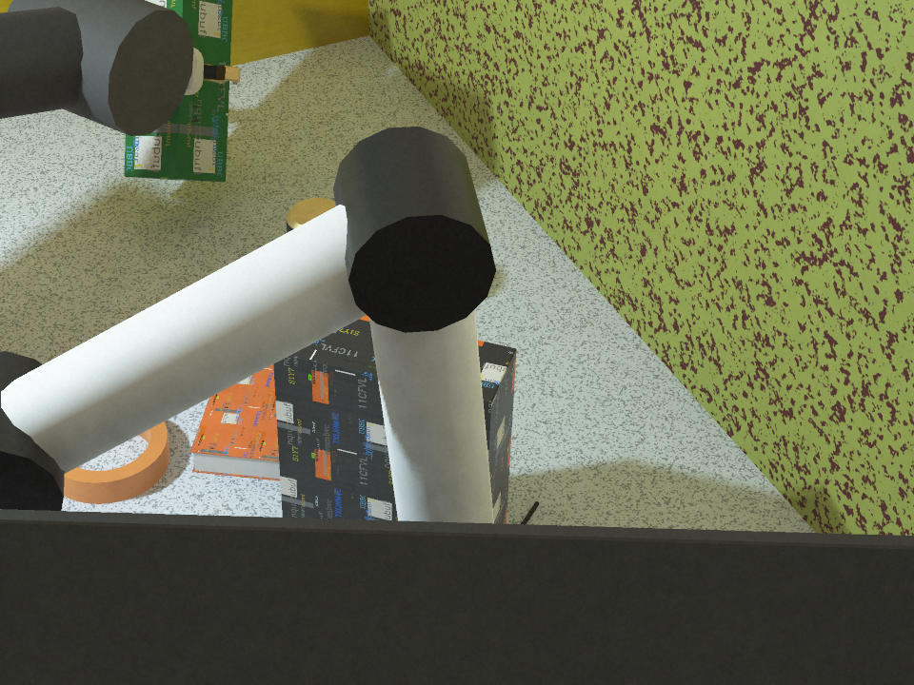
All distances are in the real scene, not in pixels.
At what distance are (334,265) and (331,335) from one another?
343 mm

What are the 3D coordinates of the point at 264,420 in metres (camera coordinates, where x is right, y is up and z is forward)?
(-0.162, -0.065, 1.448)

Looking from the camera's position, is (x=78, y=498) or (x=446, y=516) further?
(x=78, y=498)

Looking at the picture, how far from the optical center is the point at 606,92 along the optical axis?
4.968ft

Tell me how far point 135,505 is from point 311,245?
557 millimetres

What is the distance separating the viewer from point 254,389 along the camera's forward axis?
1.478 metres

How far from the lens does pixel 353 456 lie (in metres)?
1.267

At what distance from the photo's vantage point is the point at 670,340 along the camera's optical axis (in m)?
1.529

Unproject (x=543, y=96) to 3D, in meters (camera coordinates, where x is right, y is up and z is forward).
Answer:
(0.081, 0.232, 1.629)

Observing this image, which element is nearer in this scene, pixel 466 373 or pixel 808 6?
pixel 466 373

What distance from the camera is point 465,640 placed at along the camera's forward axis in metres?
0.767

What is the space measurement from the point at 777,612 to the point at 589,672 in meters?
0.090

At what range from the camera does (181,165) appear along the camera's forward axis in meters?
1.637

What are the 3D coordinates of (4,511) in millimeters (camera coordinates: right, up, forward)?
(-191, -71, 729)

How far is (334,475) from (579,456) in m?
0.259

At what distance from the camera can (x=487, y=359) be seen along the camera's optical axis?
1.227 metres

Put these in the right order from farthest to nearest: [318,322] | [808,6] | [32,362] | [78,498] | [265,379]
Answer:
[265,379]
[78,498]
[808,6]
[32,362]
[318,322]

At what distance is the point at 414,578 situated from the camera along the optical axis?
0.742 m

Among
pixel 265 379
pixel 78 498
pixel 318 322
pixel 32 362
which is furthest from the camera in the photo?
pixel 265 379

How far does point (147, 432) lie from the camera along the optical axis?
1448mm

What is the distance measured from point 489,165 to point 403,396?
2.780 ft

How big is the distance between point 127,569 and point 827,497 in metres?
0.759

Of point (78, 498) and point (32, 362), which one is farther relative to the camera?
point (78, 498)
